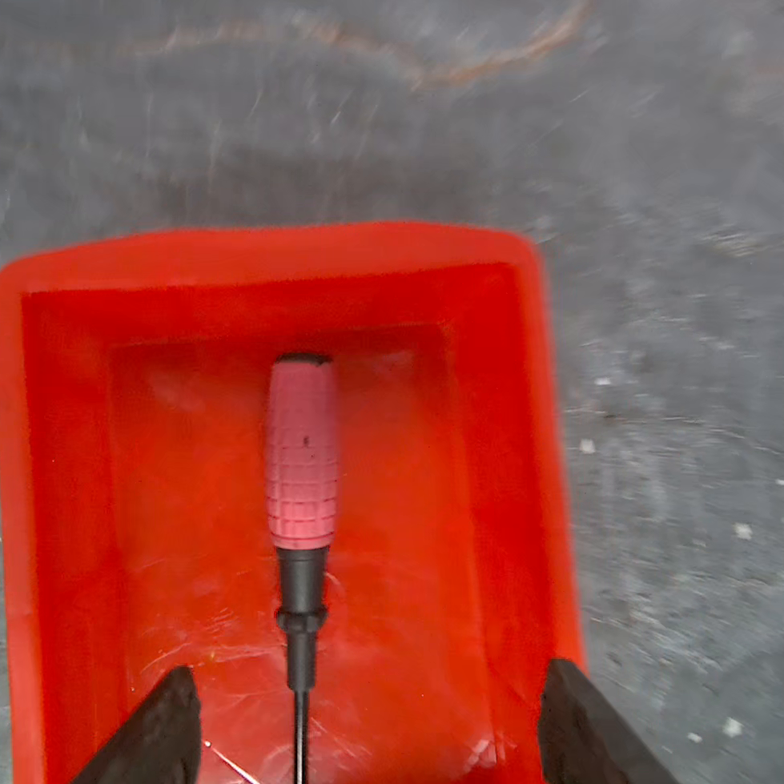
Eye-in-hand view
> right shift needed to reach the screwdriver at x=303, y=453? Answer yes or no.
no
> Ignoring left-right and up-down, how far ahead of the fingers along the gripper's axis is the screwdriver at x=303, y=453? (in cm) Round it. Reply in plain English.
Estimated 8 centimeters.
> Relative to the hand, does the red bin at x=519, y=480 fall on the left or right? Reply in plain English.
The red bin at x=519, y=480? right.
